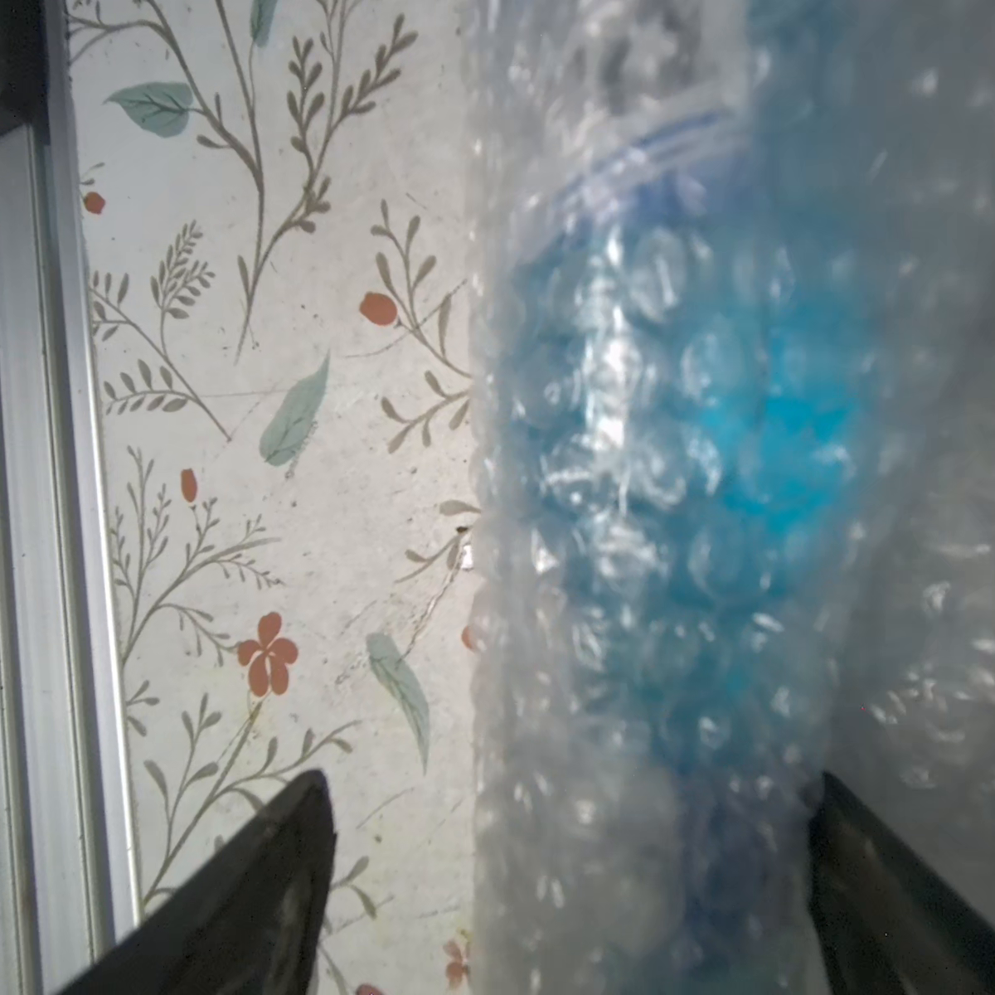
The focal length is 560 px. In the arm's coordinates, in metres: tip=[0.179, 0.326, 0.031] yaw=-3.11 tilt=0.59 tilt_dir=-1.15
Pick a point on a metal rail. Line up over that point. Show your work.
Metal rail: at (14, 518)
Spot straight below the gripper: (600, 756)
Error right in the picture ≈ -0.183 m
Error up in the picture ≈ 0.046 m
Picture right, in the arm's axes = (cos(yaw), sin(yaw)) = (cos(-3.11), sin(-3.11)) = (-1.000, -0.032)
Picture up, in the arm's axes = (-sin(yaw), cos(yaw)) = (0.032, -1.000)
Move = error right × picture right + error up × picture up = -0.183 × (-1.000, -0.032) + 0.046 × (0.032, -1.000) = (0.184, -0.040) m
Target = tip + move = (0.179, 0.326) + (0.184, -0.040) = (0.363, 0.286) m
Distance to move = √(0.184² + (-0.040)²) = 0.188 m
Lined up to begin with (within 0.02 m)? 0.188 ≥ 0.02, so no
